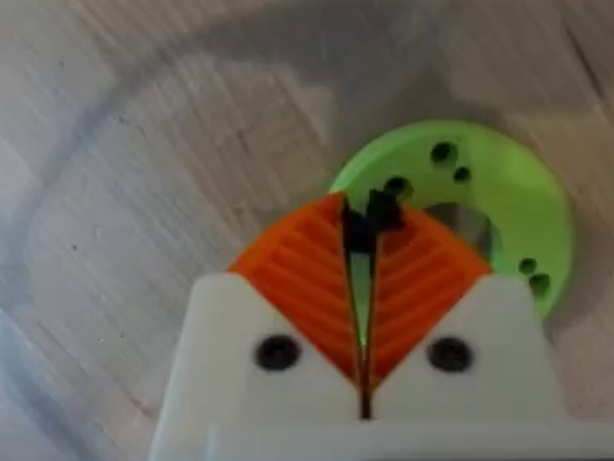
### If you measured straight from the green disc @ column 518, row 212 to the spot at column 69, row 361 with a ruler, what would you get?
17.6 cm.

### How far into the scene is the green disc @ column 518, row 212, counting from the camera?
20.6 cm.

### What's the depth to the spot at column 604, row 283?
22.7 cm.

